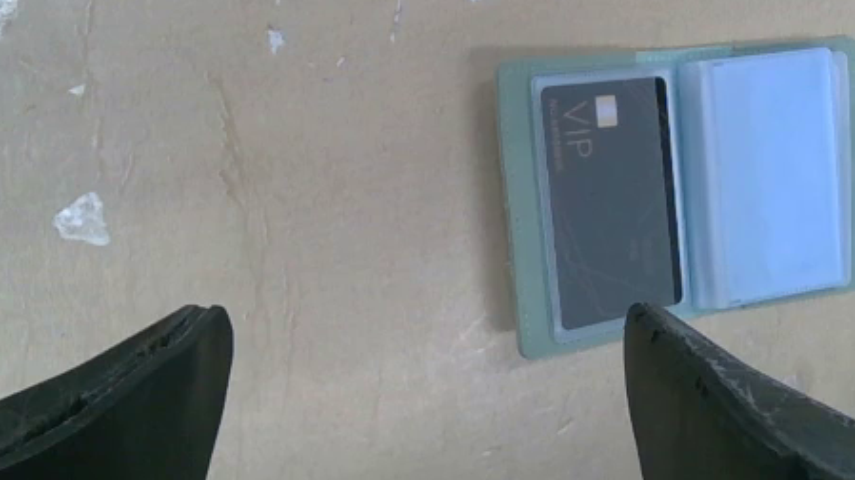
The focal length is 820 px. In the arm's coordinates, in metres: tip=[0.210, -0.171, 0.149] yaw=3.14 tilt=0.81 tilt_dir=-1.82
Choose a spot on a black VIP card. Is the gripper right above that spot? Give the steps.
Black VIP card: at (608, 157)
Spot straight below the gripper: (342, 236)
Error right in the picture ≈ 0.092 m
Error up in the picture ≈ 0.028 m
Picture right, in the arm's axes = (cos(yaw), sin(yaw)) = (cos(3.14), sin(3.14)) = (-1.000, 0.002)
Picture up, in the arm's axes = (-sin(yaw), cos(yaw)) = (-0.002, -1.000)
Move = error right × picture right + error up × picture up = 0.092 × (-1.000, 0.002) + 0.028 × (-0.002, -1.000) = (-0.092, -0.028) m
Target = tip + move = (0.210, -0.171) + (-0.092, -0.028) = (0.118, -0.199) m
Distance to move = √((-0.092)² + (-0.028)²) = 0.096 m
Lined up (within 0.02 m)? 0.096 ≥ 0.02, so no
